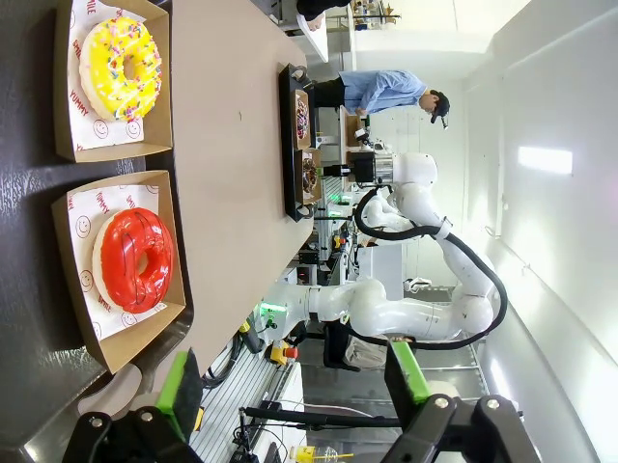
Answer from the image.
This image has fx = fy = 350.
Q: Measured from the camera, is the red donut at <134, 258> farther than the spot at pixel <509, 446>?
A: yes
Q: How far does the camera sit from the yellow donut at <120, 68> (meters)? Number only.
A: 0.228
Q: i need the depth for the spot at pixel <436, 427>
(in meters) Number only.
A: 0.079
